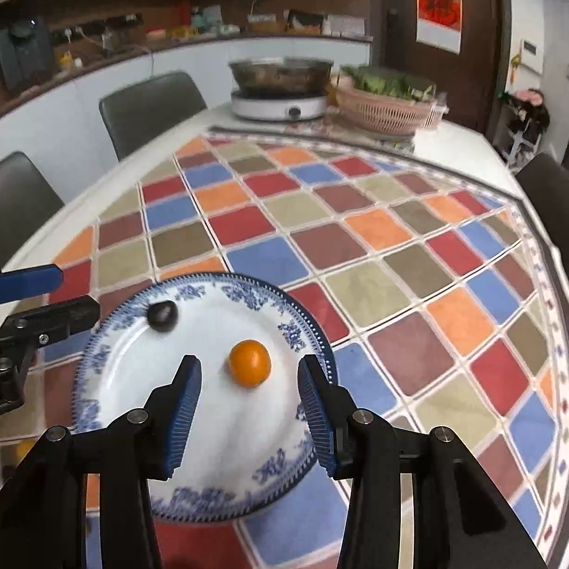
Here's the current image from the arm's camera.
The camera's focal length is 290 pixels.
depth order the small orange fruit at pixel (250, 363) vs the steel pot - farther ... the steel pot
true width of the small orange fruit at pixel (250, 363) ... 0.031 m
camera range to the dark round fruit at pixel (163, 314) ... 0.235 m
